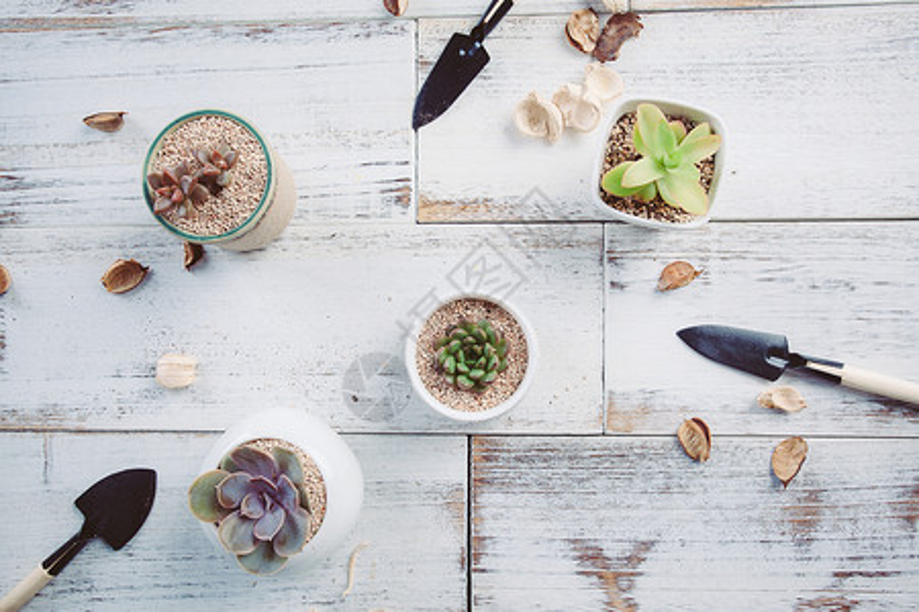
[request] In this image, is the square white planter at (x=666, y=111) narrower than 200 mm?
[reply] yes
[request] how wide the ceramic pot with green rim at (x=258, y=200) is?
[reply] 70 mm
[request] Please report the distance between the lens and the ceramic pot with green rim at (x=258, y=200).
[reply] 568 mm
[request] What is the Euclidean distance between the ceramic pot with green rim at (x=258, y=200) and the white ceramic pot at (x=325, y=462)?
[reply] 147 mm
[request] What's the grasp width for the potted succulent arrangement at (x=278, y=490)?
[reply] 86 mm
